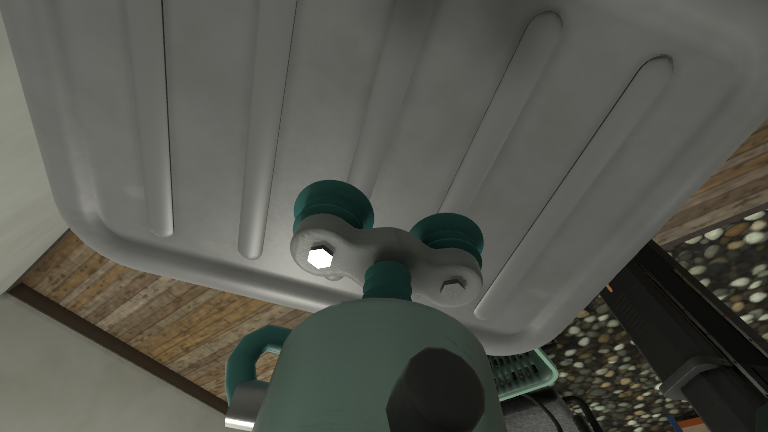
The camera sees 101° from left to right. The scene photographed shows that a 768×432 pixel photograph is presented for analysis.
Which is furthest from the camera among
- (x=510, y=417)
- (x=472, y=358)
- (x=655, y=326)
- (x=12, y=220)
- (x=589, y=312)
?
(x=589, y=312)

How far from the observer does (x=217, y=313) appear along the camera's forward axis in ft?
6.352

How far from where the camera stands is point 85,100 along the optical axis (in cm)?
18.7

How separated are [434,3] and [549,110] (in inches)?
3.33

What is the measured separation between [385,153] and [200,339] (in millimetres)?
2383

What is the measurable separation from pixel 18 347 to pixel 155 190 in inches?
98.15

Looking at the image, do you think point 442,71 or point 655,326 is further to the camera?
point 655,326

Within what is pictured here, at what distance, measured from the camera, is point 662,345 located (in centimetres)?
63.7

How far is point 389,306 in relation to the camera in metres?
0.065

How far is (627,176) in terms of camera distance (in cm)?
19.7

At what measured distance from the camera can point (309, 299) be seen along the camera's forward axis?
26.2 cm

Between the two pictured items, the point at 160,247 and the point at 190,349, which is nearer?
the point at 160,247

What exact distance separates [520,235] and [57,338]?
2.705 m

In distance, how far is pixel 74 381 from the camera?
1852 mm

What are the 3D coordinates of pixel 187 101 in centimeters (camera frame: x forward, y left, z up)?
(18.5, 11.4, 6.6)

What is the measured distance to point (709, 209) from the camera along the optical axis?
142.2 centimetres

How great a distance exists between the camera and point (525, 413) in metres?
1.510

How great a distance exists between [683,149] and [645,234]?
0.058 meters

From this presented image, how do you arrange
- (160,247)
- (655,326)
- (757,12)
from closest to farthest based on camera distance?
(757,12)
(160,247)
(655,326)

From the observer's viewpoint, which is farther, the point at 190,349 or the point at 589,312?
the point at 190,349

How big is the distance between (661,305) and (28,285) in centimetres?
294.0

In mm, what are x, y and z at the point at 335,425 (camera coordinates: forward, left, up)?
(47, 7, -31)

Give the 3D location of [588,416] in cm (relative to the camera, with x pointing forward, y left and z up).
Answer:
(147.9, -94.6, -92.8)
